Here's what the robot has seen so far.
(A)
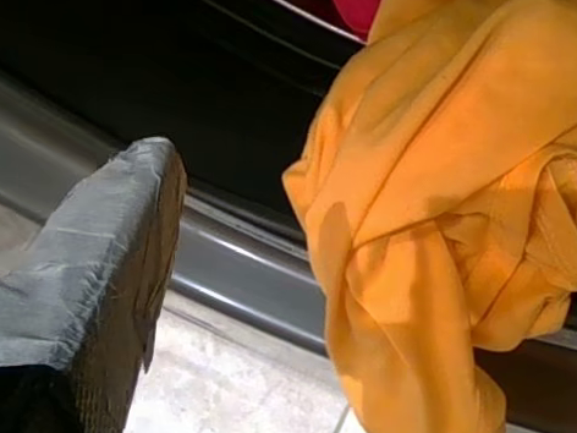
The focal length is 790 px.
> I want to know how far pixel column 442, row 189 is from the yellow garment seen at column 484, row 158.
approx. 0.017 m
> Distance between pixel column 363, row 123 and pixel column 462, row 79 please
approx. 0.039 m
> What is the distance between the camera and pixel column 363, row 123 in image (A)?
approx. 0.274 m
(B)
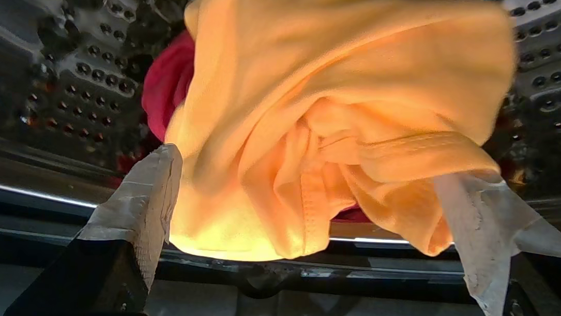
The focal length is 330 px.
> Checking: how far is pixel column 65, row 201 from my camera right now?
approx. 0.168 m
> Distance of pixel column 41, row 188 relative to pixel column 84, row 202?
approx. 0.020 m
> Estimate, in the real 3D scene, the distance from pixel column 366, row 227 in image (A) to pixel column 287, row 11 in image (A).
approx. 0.140 m
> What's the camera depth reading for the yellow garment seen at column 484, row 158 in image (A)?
approx. 0.251 m
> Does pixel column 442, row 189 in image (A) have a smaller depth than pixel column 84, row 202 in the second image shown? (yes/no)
no
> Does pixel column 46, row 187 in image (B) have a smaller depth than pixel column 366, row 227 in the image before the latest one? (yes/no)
yes
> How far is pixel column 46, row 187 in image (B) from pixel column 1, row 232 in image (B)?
approx. 0.027 m
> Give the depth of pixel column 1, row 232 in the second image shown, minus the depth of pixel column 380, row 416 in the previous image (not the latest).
-0.148 m
